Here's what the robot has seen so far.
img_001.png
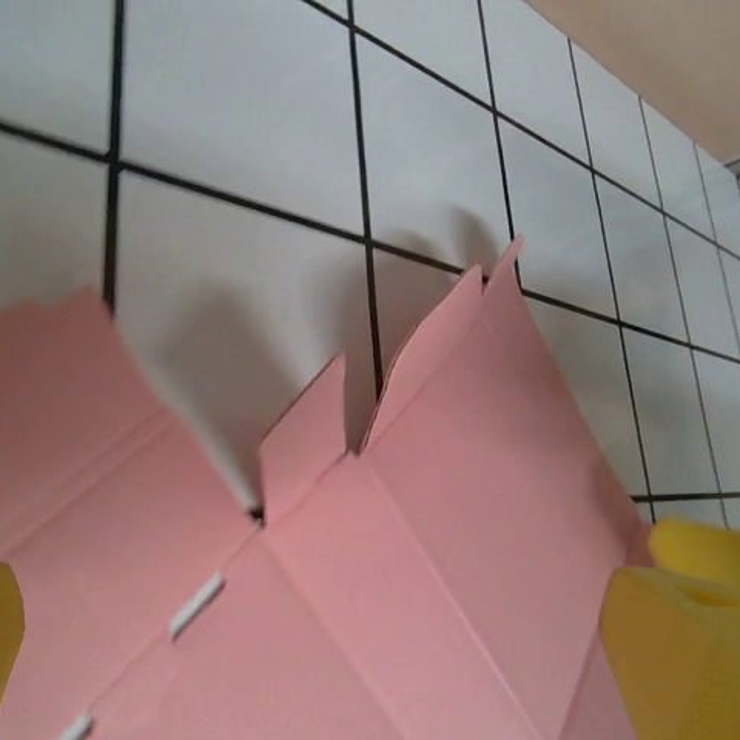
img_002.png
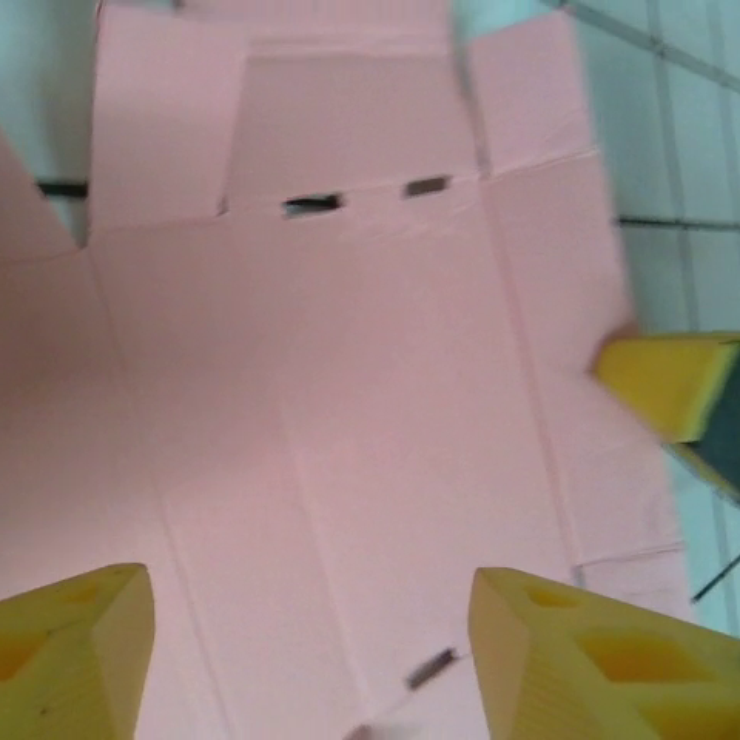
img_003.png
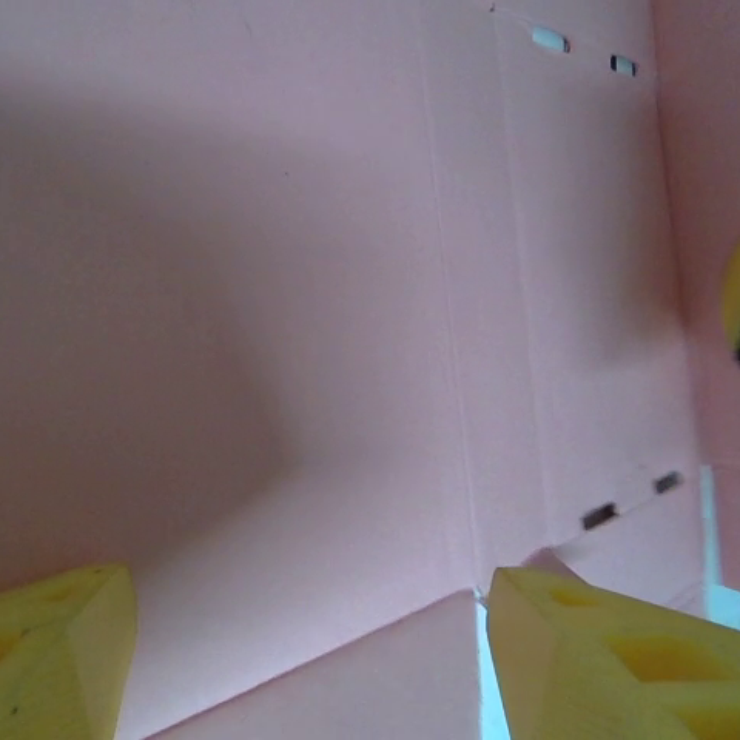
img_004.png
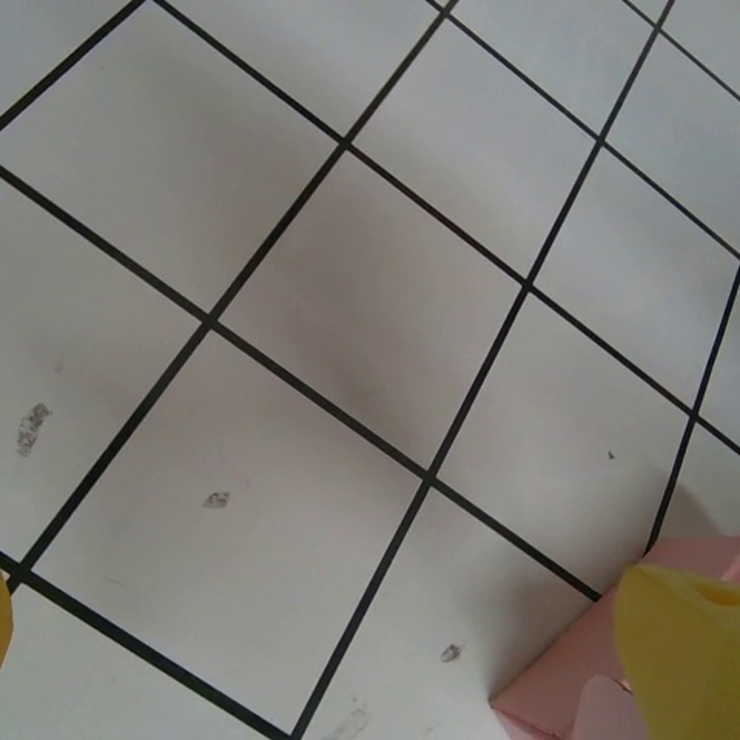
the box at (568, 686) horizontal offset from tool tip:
8.6 cm to the right
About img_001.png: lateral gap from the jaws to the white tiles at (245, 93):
2.2 cm to the left
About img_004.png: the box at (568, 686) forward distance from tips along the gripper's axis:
6.4 cm
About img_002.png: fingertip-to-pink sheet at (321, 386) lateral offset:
0.4 cm to the right
